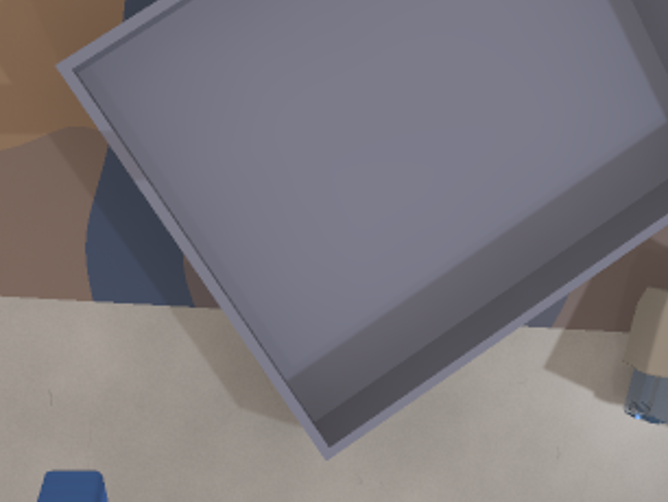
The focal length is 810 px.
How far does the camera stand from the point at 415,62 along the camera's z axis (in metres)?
0.225

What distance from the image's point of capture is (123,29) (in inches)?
7.40

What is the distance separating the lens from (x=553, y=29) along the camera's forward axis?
23.3 centimetres

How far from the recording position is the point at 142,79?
0.685 feet

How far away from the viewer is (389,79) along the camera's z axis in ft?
0.737

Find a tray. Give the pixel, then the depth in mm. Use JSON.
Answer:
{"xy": [420, 112], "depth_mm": 228}

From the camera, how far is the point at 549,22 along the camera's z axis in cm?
23.3

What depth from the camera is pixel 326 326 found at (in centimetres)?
23.2

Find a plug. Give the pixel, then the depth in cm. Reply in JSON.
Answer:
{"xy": [664, 350], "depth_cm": 24.7}

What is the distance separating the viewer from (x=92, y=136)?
211 millimetres

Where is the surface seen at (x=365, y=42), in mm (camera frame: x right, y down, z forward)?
(9, -57, 221)

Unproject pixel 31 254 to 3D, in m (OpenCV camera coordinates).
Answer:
(-0.081, 0.001, 0.212)
